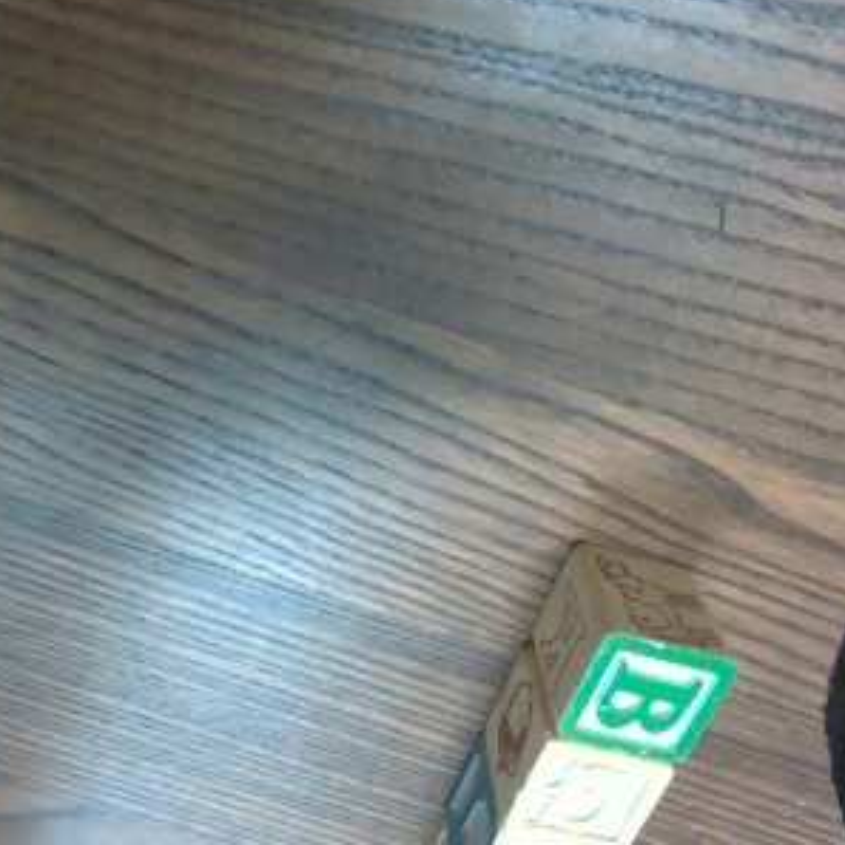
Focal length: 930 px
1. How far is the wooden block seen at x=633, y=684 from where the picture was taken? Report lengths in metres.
~0.188 m.
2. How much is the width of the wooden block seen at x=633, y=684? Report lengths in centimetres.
~4.4 cm.
